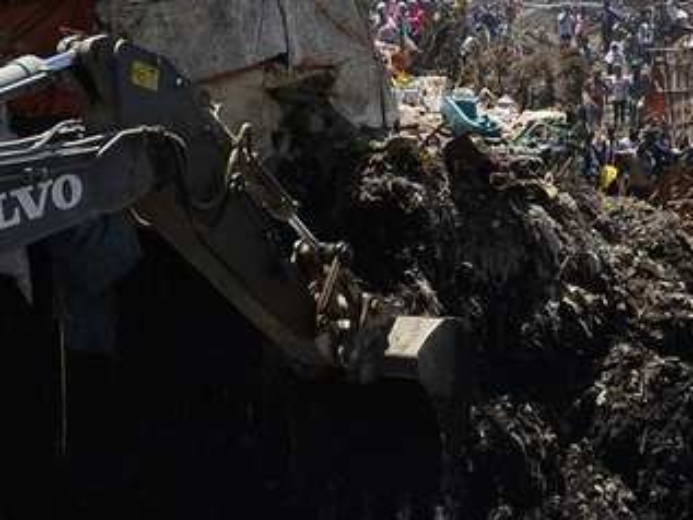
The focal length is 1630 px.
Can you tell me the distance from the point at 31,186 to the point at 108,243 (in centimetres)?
340

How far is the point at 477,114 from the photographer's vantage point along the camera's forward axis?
547 inches

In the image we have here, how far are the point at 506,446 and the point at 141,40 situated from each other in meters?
3.92

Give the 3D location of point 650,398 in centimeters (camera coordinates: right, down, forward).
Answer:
(237, 108, 1255)

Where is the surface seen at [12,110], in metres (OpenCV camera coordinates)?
(-2.08, -0.93, 10.60)

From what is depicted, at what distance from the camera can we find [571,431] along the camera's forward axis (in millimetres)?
12557

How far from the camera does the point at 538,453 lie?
1216 centimetres

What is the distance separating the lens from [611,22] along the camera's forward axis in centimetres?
3554

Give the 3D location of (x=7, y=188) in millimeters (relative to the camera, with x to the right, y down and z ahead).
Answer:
(-1566, -325, 7844)

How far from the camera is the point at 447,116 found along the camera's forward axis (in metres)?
13.5

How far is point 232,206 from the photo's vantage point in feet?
32.6

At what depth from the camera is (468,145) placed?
42.8ft

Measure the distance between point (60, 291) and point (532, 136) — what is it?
20.5ft

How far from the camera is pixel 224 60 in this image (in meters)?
12.0

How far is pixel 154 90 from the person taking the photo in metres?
9.40
